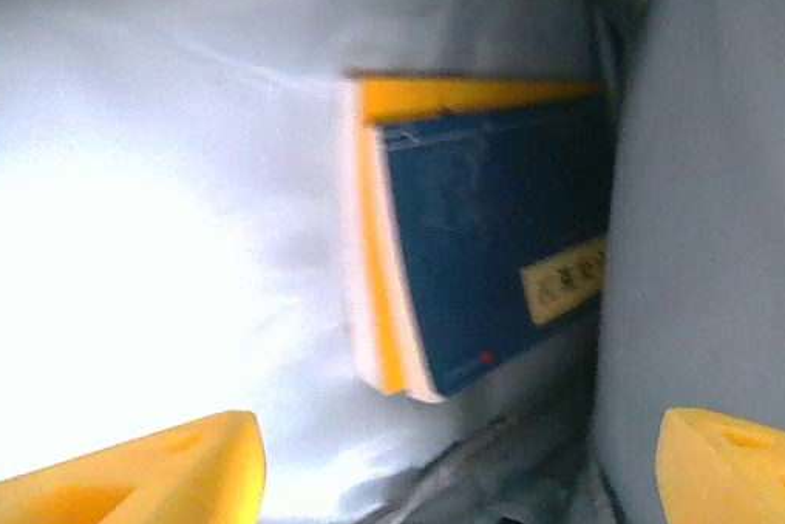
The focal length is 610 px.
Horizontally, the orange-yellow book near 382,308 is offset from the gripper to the left.
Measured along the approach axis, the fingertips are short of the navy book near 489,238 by 18.2cm.
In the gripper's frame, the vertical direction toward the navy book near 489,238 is down.
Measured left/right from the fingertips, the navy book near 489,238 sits 1.4cm right.
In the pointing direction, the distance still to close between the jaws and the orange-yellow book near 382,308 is 14.4cm.
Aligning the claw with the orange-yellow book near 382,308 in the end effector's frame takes 3.2cm left and 8.0cm down.
